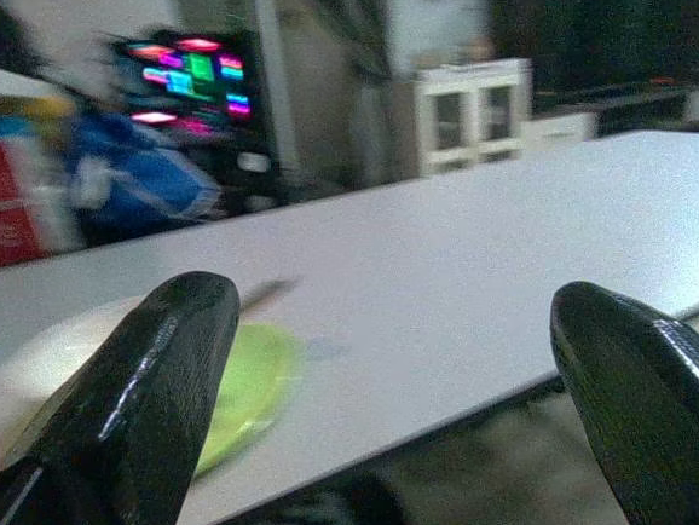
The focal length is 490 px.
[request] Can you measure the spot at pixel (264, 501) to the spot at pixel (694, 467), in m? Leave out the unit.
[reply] 0.261
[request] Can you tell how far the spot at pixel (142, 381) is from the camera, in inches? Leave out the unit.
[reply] 2.5
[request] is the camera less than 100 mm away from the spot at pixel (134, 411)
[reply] Yes
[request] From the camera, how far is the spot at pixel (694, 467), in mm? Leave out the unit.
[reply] 62
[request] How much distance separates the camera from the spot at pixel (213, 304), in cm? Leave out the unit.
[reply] 8.7
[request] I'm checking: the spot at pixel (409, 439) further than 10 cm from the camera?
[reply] Yes
